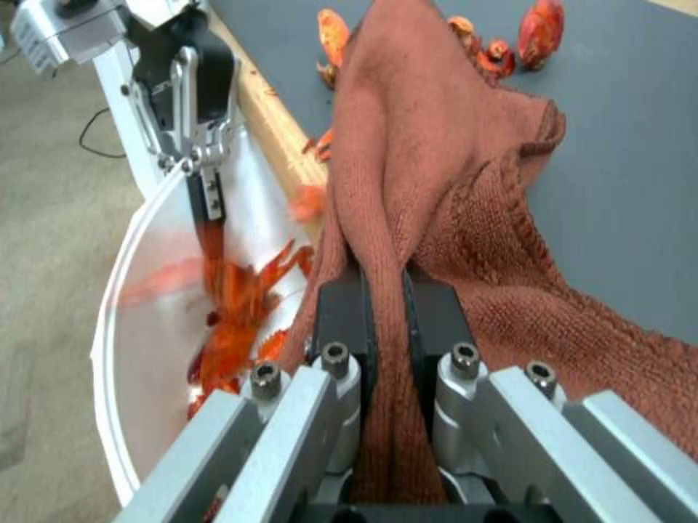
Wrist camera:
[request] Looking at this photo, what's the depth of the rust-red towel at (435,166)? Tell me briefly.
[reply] Looks like 13.2 centimeters.
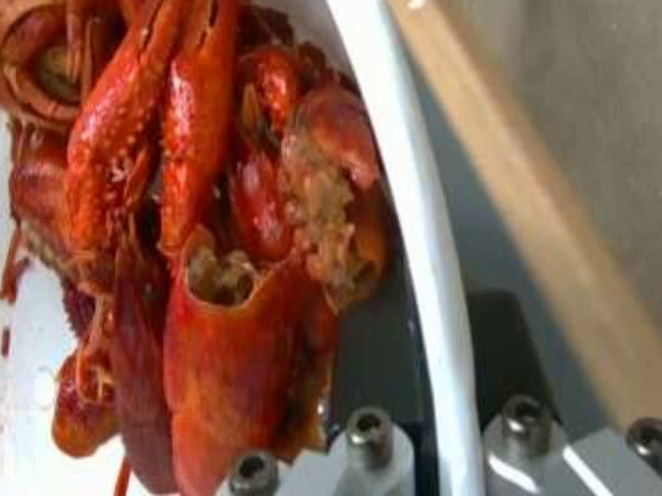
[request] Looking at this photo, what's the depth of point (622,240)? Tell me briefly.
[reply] Looks like 100.3 centimeters.
